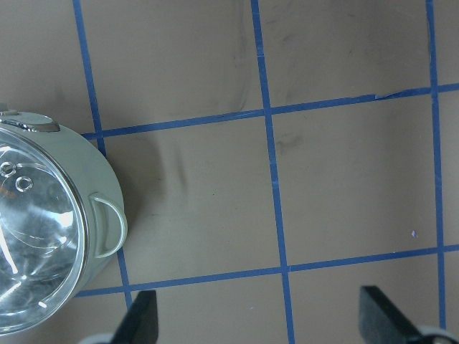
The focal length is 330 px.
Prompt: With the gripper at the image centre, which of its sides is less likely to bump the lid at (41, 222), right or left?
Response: right

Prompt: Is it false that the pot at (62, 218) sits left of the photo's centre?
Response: no

